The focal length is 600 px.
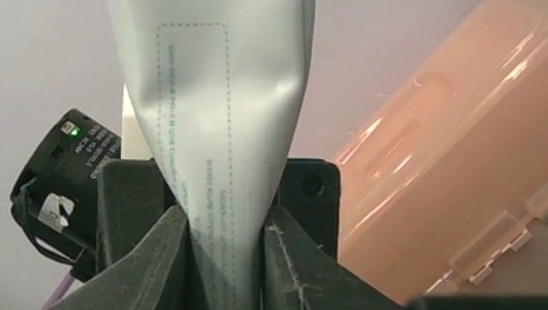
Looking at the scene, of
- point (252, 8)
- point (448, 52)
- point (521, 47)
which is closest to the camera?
point (252, 8)

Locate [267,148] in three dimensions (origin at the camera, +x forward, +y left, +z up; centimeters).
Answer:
(13.1, 0.2, 0.1)

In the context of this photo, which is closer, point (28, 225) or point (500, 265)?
point (28, 225)

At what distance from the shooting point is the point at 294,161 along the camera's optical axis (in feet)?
0.676

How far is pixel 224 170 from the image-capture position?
130 millimetres

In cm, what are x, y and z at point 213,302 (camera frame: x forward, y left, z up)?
(13.1, 1.3, -3.2)

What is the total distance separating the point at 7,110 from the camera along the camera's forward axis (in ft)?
2.269

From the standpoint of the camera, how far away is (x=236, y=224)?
0.130 meters

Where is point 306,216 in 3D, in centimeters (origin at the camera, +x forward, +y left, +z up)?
(20.1, -1.1, -2.0)

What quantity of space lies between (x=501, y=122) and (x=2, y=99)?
1.790 ft

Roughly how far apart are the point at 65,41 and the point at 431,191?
0.437 metres

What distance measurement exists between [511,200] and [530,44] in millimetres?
135

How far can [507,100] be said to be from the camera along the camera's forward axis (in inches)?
20.10

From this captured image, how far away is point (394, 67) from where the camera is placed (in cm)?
70.4

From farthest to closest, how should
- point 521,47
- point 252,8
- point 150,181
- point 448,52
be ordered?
point 448,52 > point 521,47 > point 150,181 > point 252,8

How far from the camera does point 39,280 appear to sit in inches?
29.60

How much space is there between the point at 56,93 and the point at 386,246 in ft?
1.362

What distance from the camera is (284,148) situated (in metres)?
0.133

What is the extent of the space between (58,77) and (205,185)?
611 millimetres

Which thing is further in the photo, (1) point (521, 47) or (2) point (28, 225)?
(1) point (521, 47)

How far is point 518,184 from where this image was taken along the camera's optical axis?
529 mm

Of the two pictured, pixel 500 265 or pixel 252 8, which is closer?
pixel 252 8

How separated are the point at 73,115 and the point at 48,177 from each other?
0.033 metres
